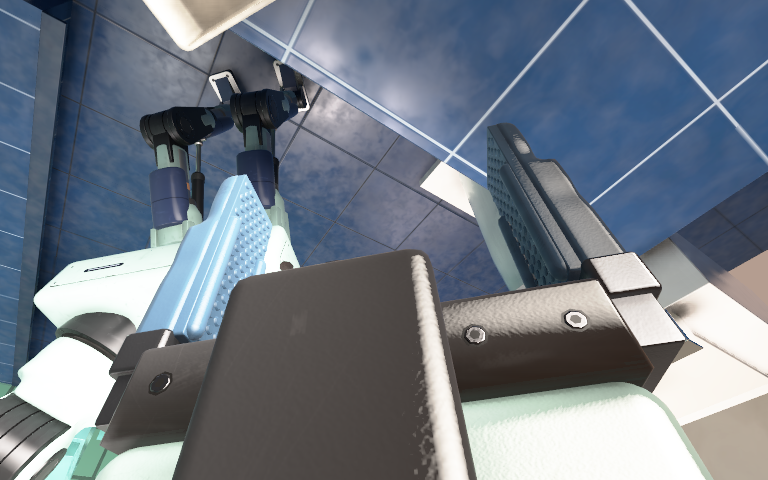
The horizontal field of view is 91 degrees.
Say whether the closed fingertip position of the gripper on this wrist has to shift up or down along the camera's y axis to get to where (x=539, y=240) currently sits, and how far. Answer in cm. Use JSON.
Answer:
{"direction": "down", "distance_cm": 2.5}

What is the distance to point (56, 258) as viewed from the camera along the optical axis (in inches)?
62.91

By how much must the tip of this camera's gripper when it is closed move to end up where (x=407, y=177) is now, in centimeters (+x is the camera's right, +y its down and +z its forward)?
(9.3, -20.9, 125.7)

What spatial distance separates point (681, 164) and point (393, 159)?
3.220 feet

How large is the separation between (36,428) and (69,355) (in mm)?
91

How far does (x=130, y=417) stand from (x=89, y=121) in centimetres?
151.2

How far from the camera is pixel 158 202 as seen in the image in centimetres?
75.1

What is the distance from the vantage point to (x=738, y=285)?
2.251ft

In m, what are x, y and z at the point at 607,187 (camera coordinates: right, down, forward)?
(0.279, -0.066, 0.472)

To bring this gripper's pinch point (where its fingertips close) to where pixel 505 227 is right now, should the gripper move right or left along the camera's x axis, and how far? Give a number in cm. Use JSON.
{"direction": "right", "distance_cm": 4.8}

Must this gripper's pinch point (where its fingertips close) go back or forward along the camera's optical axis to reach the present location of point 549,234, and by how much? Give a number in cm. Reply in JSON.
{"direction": "back", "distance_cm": 5.9}

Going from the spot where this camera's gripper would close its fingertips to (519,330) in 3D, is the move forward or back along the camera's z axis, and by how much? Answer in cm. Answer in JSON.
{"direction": "back", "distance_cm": 8.9}

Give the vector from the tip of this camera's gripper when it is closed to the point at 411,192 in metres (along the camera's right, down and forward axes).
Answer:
(0.112, -0.158, 1.304)

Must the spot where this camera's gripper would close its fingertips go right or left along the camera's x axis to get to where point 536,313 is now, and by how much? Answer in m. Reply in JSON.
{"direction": "right", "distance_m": 0.033}

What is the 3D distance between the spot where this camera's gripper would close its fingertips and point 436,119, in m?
0.27

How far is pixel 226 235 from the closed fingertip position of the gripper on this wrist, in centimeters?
6.1

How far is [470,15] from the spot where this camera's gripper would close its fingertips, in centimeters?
26.6

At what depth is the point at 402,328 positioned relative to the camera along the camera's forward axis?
47 millimetres

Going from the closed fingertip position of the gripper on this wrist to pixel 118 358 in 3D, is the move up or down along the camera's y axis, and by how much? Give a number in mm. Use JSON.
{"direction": "down", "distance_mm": 53}

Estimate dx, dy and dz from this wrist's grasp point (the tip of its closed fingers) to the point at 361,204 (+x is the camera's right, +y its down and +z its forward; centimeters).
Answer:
(-8.3, -11.5, 133.0)
